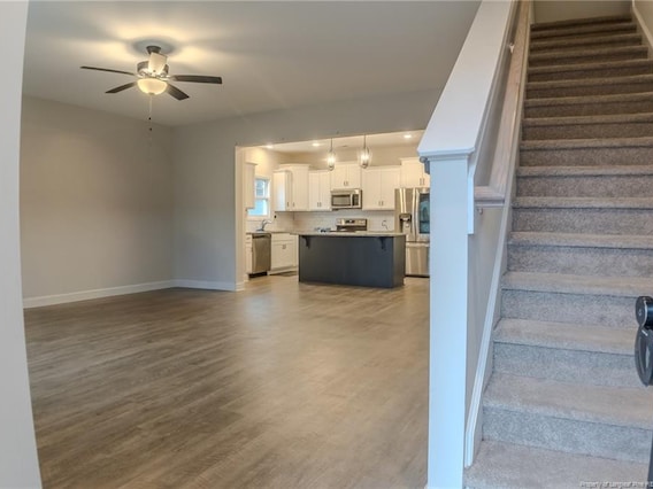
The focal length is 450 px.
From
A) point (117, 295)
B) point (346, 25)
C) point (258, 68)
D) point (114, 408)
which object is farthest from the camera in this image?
point (117, 295)

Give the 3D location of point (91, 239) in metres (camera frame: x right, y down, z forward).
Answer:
(-3.37, -0.07, 6.58)

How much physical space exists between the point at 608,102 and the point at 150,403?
3.74 m

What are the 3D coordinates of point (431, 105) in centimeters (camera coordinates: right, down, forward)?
(131, -173, 560)

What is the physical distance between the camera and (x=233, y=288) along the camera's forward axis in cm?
723

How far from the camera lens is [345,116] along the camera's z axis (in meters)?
6.15

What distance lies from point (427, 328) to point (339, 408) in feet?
7.04

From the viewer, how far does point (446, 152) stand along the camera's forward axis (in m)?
1.45

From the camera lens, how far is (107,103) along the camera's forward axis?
6211mm

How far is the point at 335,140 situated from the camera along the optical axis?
9092mm

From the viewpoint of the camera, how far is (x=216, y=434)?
2.23 meters

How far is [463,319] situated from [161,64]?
3752mm

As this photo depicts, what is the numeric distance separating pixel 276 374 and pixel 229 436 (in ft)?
2.99

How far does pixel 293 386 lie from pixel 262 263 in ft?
21.0

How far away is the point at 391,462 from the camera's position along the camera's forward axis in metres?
1.95

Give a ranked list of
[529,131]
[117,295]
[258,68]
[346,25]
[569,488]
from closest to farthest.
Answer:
[569,488] < [529,131] < [346,25] < [258,68] < [117,295]

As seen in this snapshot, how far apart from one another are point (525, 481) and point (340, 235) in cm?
638

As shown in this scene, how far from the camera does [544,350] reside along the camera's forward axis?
1913 mm

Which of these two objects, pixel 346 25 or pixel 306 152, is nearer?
pixel 346 25

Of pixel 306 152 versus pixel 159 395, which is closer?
pixel 159 395

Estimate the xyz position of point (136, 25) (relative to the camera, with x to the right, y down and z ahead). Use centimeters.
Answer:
(-155, -179, 374)

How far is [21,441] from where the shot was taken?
703 millimetres

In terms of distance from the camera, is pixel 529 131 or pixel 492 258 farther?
pixel 529 131
